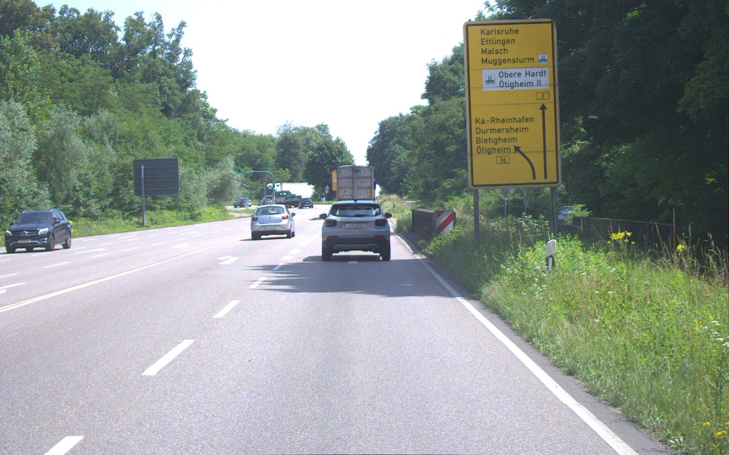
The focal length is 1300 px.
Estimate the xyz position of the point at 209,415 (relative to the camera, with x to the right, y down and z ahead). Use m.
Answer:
(-1.11, 1.39, 9.42)

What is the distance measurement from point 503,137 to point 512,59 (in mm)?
1773

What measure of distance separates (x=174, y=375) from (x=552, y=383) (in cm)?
329

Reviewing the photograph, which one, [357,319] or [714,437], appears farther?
[357,319]

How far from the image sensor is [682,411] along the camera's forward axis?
29.1 feet

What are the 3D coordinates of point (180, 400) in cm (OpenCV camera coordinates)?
(-141, 137, 1008)

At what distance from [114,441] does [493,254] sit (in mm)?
17145

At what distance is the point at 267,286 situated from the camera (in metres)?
23.4

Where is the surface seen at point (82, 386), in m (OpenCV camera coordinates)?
(-2.31, 1.34, 10.75)

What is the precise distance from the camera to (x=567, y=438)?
8.63 m

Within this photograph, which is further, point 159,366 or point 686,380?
point 159,366

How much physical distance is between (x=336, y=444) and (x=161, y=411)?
1.79 metres

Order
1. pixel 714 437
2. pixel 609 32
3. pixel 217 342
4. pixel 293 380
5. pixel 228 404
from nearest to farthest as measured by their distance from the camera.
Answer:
pixel 714 437 < pixel 228 404 < pixel 293 380 < pixel 217 342 < pixel 609 32

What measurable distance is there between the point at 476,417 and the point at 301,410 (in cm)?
129

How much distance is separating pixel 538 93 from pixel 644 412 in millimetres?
20948

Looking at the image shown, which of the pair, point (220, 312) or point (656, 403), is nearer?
point (656, 403)

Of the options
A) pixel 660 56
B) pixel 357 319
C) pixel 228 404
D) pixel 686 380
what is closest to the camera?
pixel 686 380

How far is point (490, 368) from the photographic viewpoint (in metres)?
12.2

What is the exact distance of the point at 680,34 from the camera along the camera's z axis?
26.9 meters

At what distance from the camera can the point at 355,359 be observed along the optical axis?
1282 cm

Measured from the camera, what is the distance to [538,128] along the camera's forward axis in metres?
29.6

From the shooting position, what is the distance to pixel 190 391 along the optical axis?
35.0 feet

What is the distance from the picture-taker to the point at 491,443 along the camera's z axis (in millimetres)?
8401
